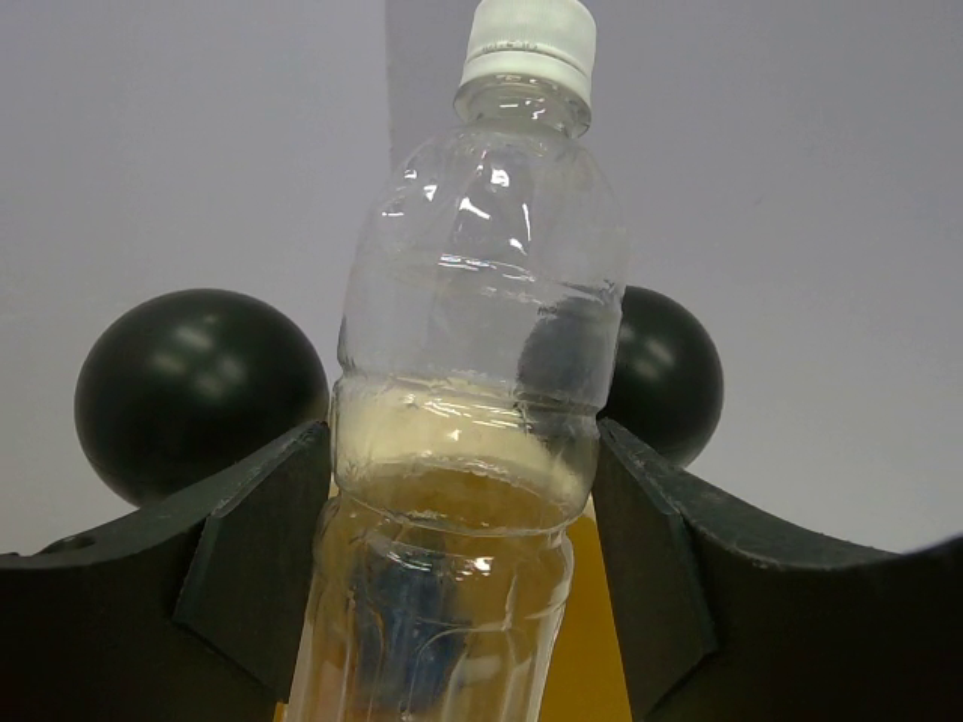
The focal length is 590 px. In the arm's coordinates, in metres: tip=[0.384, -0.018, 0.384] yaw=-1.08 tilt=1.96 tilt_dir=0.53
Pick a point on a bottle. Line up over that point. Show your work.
Bottle: at (492, 248)
Where the gripper would land: (462, 434)
Error right in the image ≈ 0.002 m
Error up in the image ≈ 0.004 m
Image right, in the arm's axes = (cos(yaw), sin(yaw)) = (cos(-1.08), sin(-1.08)) = (0.471, -0.882)
Image up, in the arm's axes = (-sin(yaw), cos(yaw)) = (0.882, 0.471)
Move = error right × image right + error up × image up = 0.002 × (0.471, -0.882) + 0.004 × (0.882, 0.471) = (0.004, 0.000) m
New position = tip + move = (0.384, -0.018) + (0.004, 0.000) = (0.388, -0.018) m
Distance to move = √(0.004² + 0.000²) = 0.004 m
Lined up before the move (within 0.02 m)? 0.004 < 0.02, so yes
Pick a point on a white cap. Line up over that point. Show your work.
White cap: at (539, 38)
Where the gripper would land: (462, 434)
Error right in the image ≈ 0.009 m
Error up in the image ≈ 0.032 m
Image right, in the arm's axes = (cos(yaw), sin(yaw)) = (cos(-1.08), sin(-1.08)) = (0.471, -0.882)
Image up, in the arm's axes = (-sin(yaw), cos(yaw)) = (0.882, 0.471)
Move = error right × image right + error up × image up = 0.009 × (0.471, -0.882) + 0.032 × (0.882, 0.471) = (0.032, 0.007) m
New position = tip + move = (0.384, -0.018) + (0.032, 0.007) = (0.416, -0.011) m
Distance to move = √(0.032² + 0.007²) = 0.033 m
Lined up before the move (within 0.02 m)? 0.033 ≥ 0.02, so no
